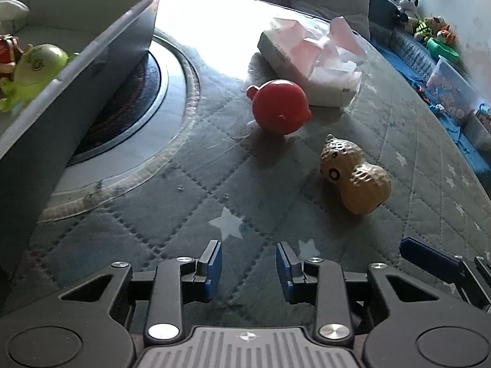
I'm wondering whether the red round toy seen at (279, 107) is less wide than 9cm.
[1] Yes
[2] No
[1] Yes
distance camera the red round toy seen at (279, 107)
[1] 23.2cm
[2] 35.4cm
[1] 23.2cm
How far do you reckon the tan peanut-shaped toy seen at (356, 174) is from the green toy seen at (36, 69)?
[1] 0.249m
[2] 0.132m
[1] 0.249m
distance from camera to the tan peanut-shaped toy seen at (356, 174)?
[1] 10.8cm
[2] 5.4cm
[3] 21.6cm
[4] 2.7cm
[3] 21.6cm
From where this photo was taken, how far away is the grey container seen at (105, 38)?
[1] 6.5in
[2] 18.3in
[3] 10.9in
[1] 6.5in
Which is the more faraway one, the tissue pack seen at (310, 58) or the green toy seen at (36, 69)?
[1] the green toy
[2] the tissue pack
[2] the tissue pack
